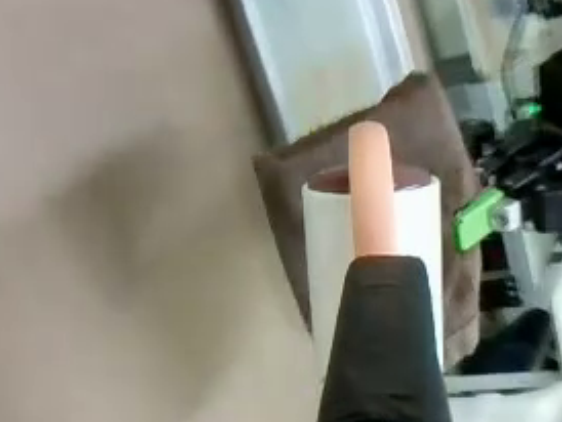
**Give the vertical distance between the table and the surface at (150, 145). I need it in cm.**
It's 0.0 centimetres up.

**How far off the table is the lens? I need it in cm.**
It's 32.3 centimetres up.

